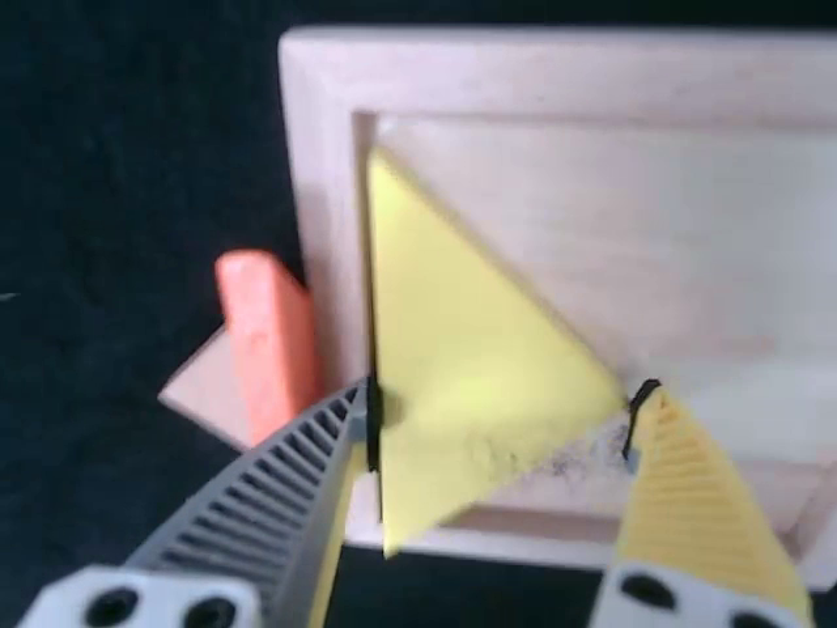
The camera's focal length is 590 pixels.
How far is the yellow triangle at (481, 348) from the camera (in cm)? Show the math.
Physical size ≈ 4.1 cm
Endpoints: (376, 353), (583, 344)
Size in the image = √((583 - 376)² + (353 - 344)²) = 207 px
Depth = focal length × physical size / size in the image = 590 × 4.1 / 207 = 11.7 cm
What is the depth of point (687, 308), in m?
0.11
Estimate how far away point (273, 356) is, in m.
0.11
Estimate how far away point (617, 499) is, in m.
0.14
